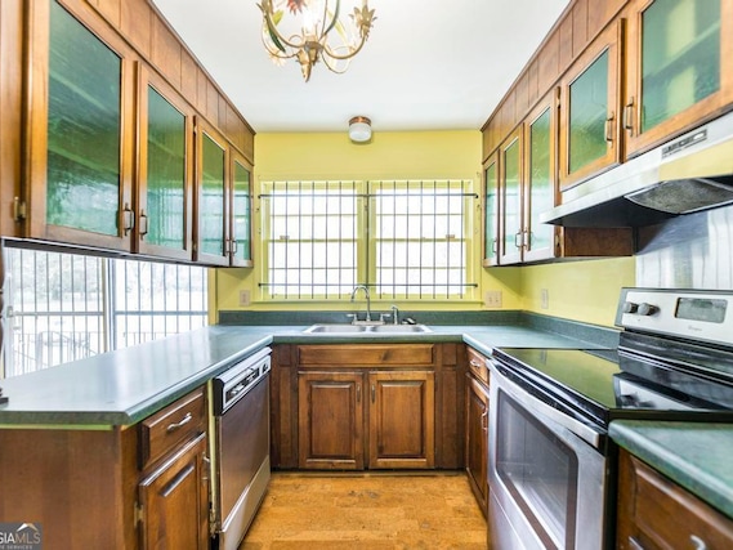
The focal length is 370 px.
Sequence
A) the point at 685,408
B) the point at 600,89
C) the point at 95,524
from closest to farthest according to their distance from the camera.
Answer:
the point at 685,408 → the point at 95,524 → the point at 600,89

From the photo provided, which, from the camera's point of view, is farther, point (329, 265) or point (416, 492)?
point (329, 265)

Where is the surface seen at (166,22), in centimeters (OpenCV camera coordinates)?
(-85, -108, 160)

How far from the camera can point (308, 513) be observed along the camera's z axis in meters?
1.89

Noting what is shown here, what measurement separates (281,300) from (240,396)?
1200 millimetres

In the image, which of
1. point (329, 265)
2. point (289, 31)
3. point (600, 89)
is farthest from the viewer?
point (329, 265)

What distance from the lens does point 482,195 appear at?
2.69m

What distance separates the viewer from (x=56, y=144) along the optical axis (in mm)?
1070

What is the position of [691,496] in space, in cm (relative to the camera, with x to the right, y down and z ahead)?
(55, 37, 62)

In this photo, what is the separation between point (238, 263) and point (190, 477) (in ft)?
4.77

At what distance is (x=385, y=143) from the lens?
2750 mm

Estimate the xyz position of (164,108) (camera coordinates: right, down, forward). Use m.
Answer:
(-0.88, -0.72, 1.63)

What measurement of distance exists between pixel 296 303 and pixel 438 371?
117 cm

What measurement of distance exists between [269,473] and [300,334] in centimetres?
80

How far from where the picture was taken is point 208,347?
182 centimetres

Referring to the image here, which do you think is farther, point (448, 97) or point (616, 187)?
point (448, 97)

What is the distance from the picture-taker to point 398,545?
65.5 inches

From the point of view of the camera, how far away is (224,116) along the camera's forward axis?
2.25 m

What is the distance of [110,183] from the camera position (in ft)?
4.29

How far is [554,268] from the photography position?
2.26 meters

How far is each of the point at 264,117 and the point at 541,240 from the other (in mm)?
1925

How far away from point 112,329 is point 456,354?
2981 millimetres

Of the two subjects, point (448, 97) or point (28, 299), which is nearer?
point (448, 97)
